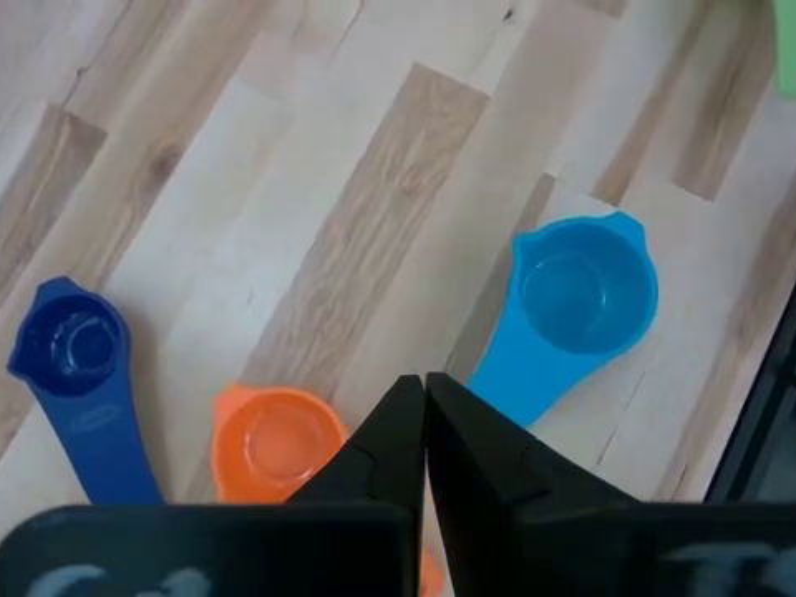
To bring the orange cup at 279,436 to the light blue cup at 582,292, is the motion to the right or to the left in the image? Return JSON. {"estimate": "right"}
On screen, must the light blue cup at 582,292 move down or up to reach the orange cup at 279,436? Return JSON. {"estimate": "down"}
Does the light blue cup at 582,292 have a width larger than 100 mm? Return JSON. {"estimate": false}
